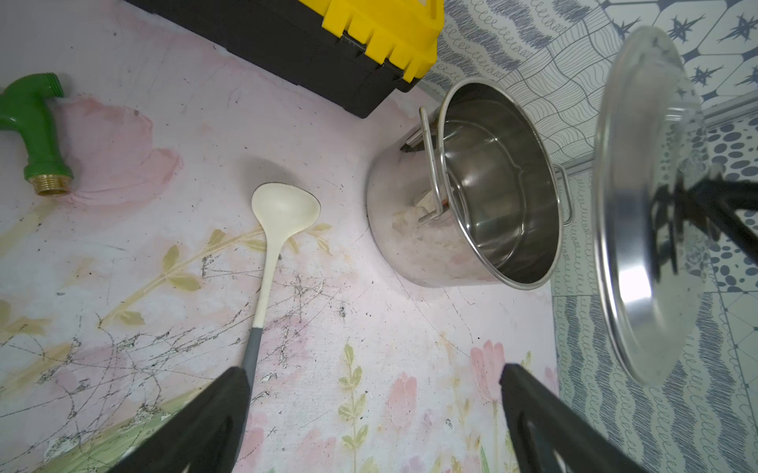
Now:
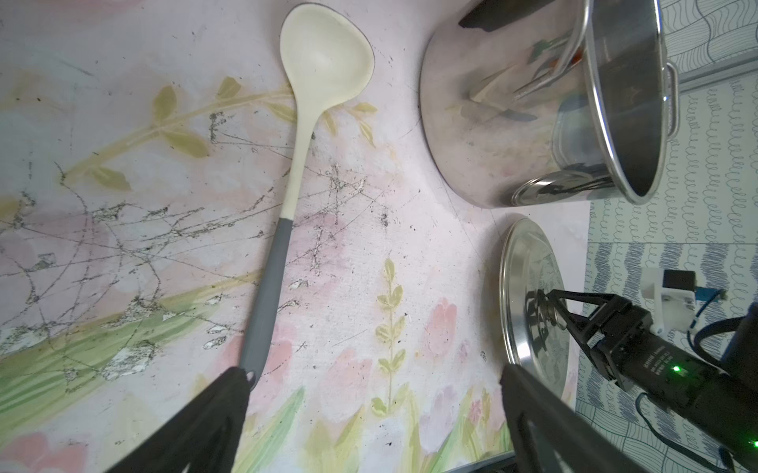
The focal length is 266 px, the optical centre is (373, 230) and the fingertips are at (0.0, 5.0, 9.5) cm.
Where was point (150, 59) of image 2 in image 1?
[163, 230]
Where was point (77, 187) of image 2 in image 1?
[109, 328]
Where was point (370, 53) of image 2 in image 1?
[316, 199]
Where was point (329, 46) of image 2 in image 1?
[288, 197]
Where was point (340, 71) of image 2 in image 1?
[298, 209]
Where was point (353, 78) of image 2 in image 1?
[309, 212]
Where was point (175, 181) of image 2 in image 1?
[175, 311]
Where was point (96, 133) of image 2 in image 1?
[124, 288]
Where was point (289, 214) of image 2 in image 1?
[259, 322]
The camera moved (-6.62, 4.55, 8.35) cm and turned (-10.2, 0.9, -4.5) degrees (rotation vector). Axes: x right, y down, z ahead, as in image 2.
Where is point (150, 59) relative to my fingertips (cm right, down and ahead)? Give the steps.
Match in image 1: (163, 230)
Lens distortion: small, but non-square pixels can throw off triangulation
Depth ~ 18.4 cm
Right of the camera ~ -15.5 cm
Down from the camera ~ -11.2 cm
Offset = (right, down, depth) - fingertips = (-15.5, -11.2, 18.4) - (0.0, 5.0, 9.5) = (-15.5, -16.2, 8.9) cm
Between the fingers? no
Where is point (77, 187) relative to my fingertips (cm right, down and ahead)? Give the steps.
Match in image 1: (109, 328)
Lens distortion: small, but non-square pixels can throw off triangulation
Depth ~ 16.3 cm
Right of the camera = (x - centre x) * depth / focal length = (77 - 373) * 16.3 / 266 = -18.1 cm
Down from the camera = (y - centre y) * depth / focal length = (187 - 230) * 16.3 / 266 = -2.6 cm
Offset = (right, down, depth) - fingertips = (-18.1, -2.6, 16.3) - (0.0, 5.0, 9.5) = (-18.1, -7.6, 6.8) cm
Between the fingers? no
